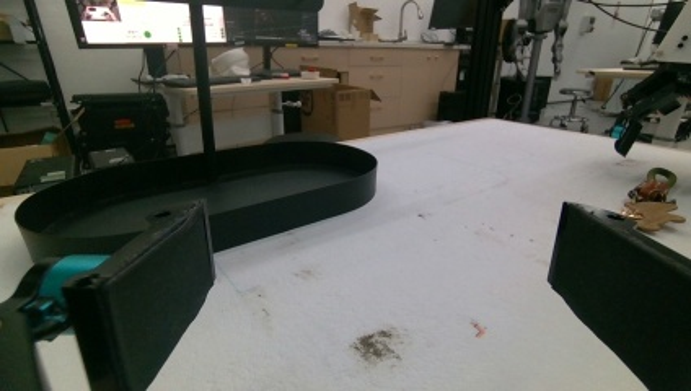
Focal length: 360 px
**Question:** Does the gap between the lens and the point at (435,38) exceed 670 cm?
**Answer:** Nope.

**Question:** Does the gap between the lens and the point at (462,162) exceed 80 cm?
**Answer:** Nope.

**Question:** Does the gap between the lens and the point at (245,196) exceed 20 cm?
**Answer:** Yep.

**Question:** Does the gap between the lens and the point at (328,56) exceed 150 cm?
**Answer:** Yep.

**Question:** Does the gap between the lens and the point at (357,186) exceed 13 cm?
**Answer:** Yep.

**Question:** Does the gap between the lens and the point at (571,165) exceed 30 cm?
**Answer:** Yep.

